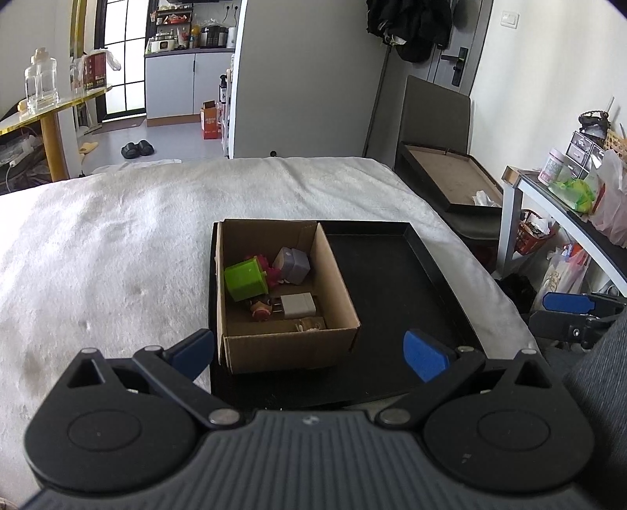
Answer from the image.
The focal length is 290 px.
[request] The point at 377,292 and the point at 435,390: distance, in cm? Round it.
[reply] roughly 42 centimeters
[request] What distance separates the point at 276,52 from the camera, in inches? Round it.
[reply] roughly 51 inches
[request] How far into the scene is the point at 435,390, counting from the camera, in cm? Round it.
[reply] roughly 7 centimeters
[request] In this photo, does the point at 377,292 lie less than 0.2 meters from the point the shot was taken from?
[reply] no
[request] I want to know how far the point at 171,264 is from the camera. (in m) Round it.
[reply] roughly 0.45 meters
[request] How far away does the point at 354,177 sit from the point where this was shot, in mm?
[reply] roughly 800 millimeters
